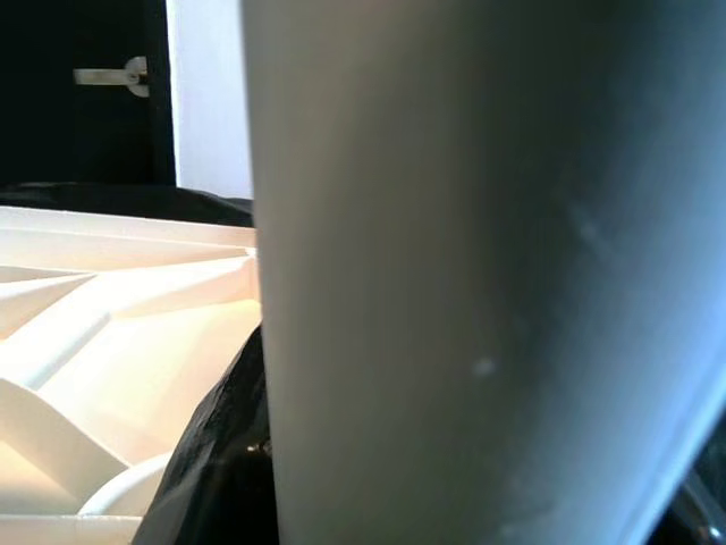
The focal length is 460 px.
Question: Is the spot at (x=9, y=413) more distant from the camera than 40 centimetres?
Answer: no

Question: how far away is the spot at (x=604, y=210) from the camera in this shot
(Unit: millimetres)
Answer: approximately 46 millimetres

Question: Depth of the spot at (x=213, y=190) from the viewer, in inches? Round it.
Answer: approximately 28 inches

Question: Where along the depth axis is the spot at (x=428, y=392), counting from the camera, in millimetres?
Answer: approximately 55 millimetres

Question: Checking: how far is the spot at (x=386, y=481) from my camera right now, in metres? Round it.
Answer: approximately 0.06 metres

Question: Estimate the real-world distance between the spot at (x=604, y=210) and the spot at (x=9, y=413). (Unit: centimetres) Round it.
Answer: approximately 22 centimetres

